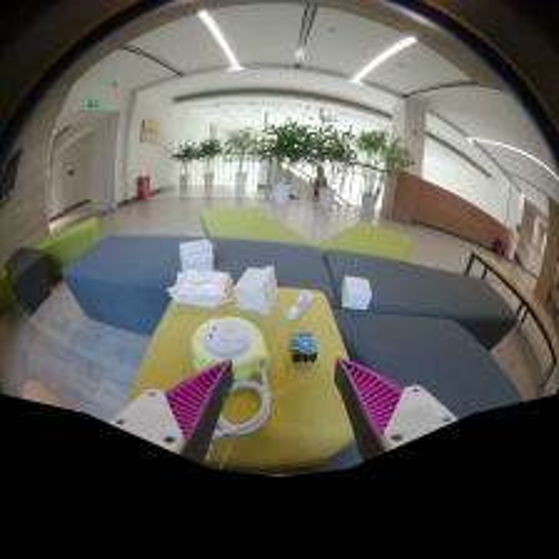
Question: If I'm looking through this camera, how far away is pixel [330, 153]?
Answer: 3.52 m.

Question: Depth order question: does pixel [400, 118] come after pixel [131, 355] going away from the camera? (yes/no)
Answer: Yes.

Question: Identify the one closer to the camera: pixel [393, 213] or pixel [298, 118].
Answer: Pixel [393, 213].

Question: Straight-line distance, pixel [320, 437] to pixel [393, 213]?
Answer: 4.94 m.

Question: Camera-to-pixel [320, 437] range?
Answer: 0.28 m.

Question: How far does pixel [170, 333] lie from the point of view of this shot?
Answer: 0.43 m.

